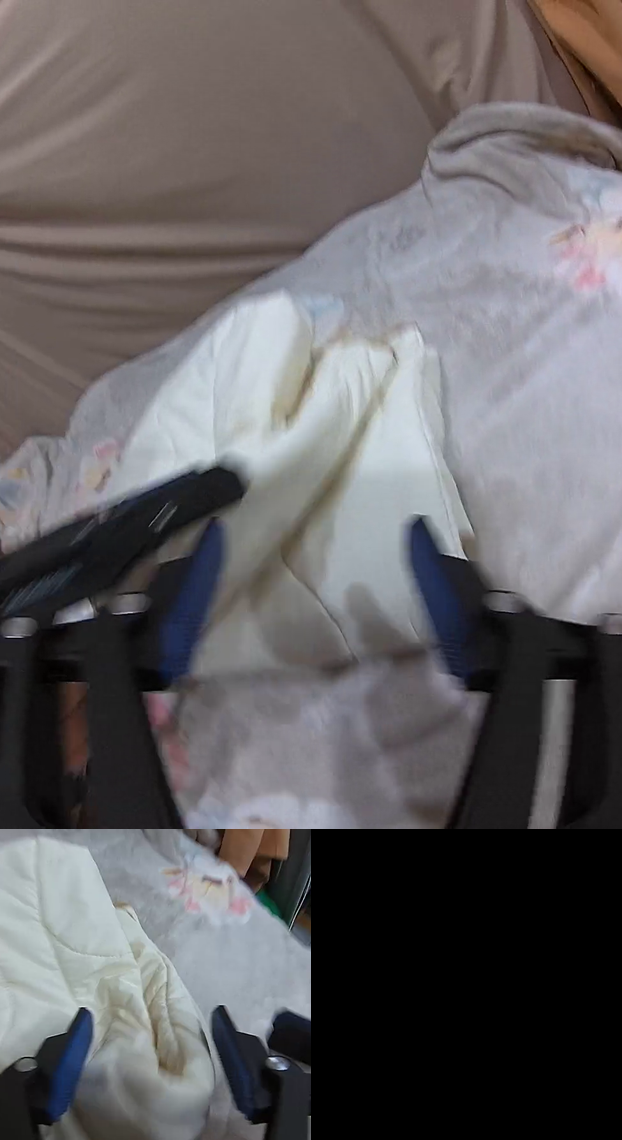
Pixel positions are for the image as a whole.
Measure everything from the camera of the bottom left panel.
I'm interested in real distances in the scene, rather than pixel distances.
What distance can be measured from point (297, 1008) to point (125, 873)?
0.371 metres

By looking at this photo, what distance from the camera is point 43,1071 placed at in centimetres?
7.4

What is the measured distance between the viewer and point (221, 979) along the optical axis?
0.357 m

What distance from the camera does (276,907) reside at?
853 millimetres

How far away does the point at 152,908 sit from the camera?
1.365 ft

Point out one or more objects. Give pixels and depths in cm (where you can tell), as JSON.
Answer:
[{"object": "grey floral blanket", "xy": [240, 954], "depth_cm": 41.2}, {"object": "cream quilted garment", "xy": [11, 936]}]

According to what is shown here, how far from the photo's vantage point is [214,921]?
0.451 m

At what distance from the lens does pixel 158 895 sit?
444mm

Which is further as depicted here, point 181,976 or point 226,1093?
point 181,976

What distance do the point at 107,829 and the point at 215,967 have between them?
368 mm

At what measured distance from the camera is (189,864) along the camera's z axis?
545 millimetres

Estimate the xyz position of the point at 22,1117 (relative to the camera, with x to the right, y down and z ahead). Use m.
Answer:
(-0.032, 0.035, 0.056)

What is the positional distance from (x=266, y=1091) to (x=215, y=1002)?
26.1 centimetres

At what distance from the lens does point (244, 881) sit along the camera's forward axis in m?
0.770

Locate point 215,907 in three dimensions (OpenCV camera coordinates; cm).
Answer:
(11.2, -14.2, 48.5)

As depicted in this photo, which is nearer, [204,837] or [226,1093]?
[226,1093]

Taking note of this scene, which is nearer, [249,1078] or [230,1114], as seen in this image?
[249,1078]

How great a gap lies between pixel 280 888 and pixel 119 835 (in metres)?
0.615
